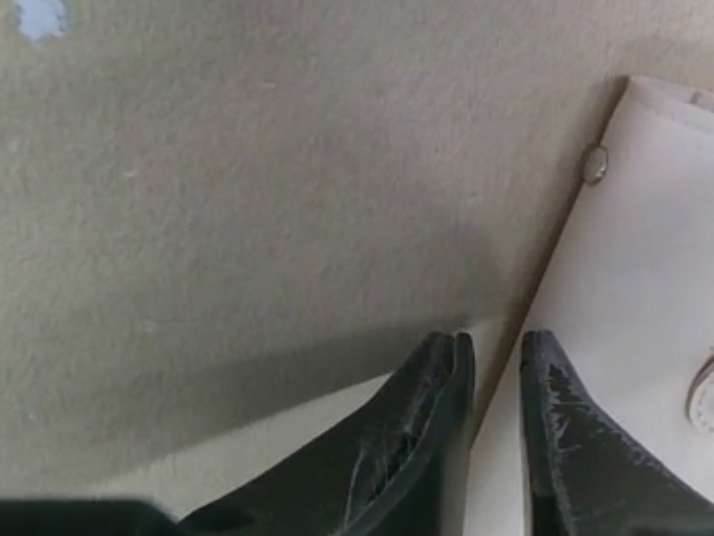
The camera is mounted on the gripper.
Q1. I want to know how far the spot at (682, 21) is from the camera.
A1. 138 mm

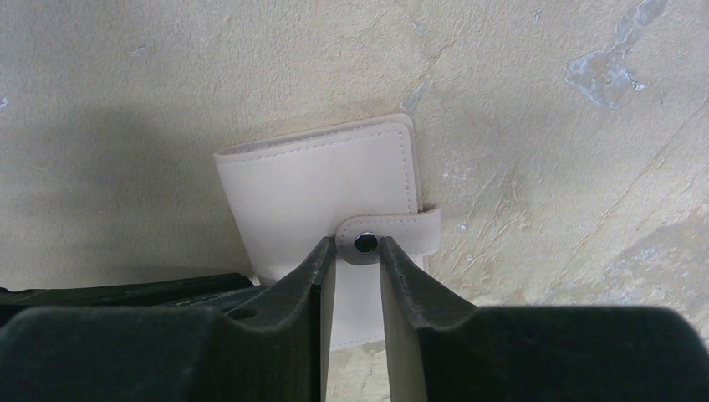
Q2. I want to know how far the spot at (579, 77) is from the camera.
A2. 148 mm

